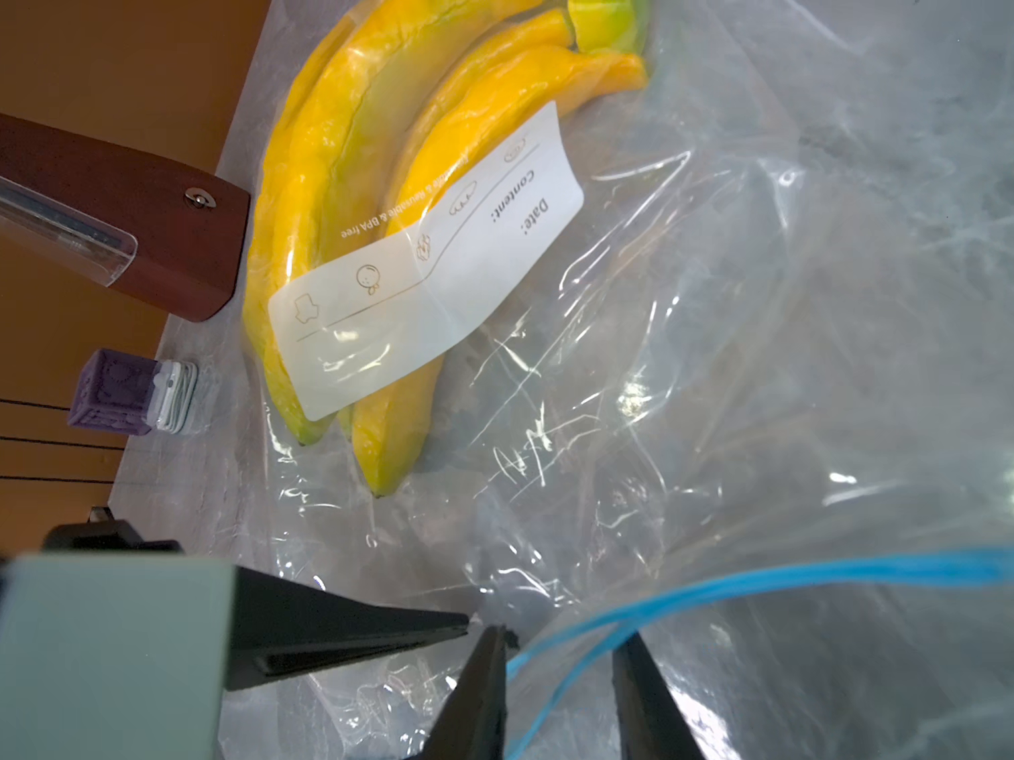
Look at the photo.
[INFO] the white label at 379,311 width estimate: 4.5 centimeters
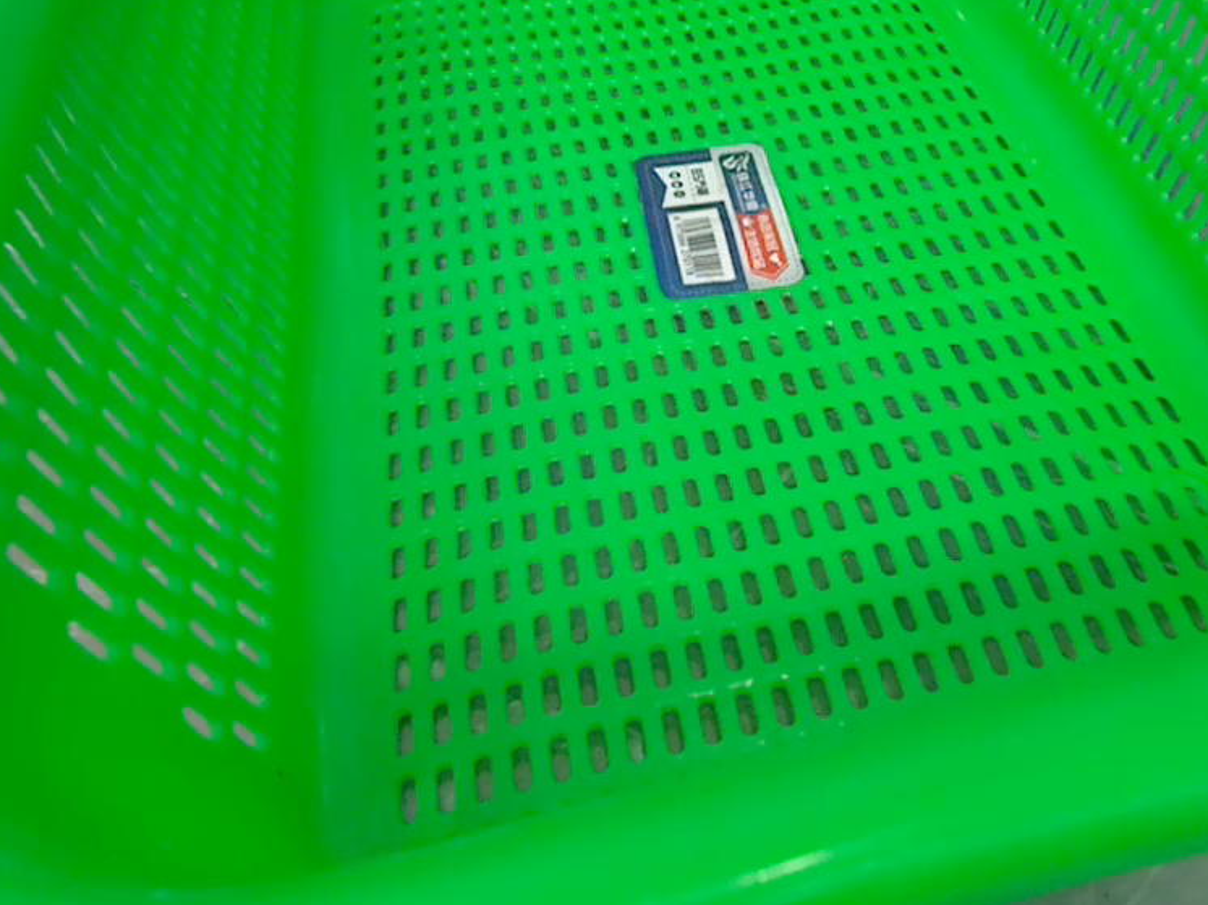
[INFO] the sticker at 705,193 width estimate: 3.6 centimeters
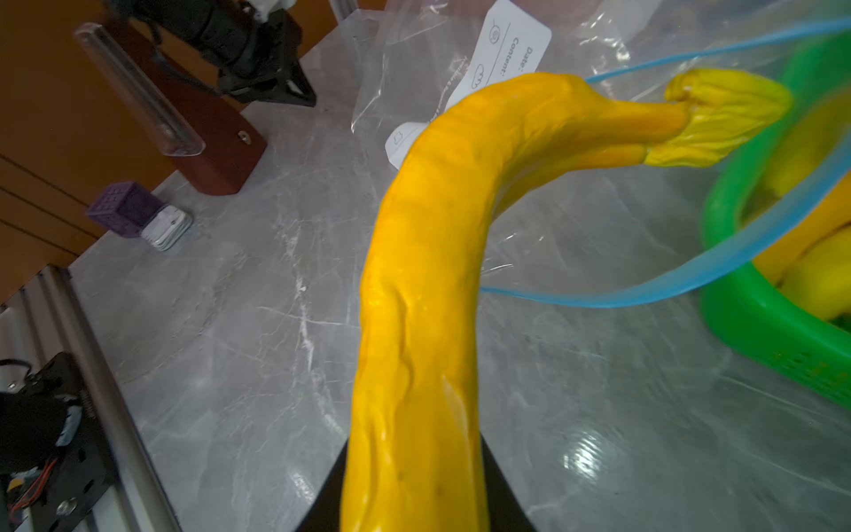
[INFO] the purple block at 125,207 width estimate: 7.7 centimeters
